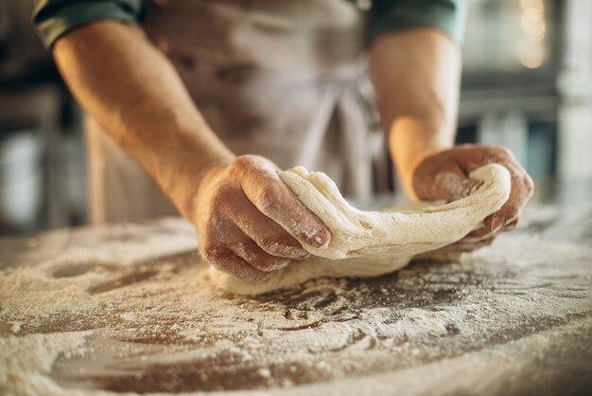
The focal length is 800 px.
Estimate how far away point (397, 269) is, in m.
0.794
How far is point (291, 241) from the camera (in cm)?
67.5
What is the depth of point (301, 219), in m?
0.653
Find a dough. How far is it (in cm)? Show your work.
Pixel: (374, 229)
Edge pixels: (210, 272), (508, 195)
Apparent span = √((508 - 210)² + (272 - 195)²) = 308 px
True span ≈ 28.0 cm
Distance = focal length · true span / apparent span = 800 · 28.0 / 308 = 72.7 cm
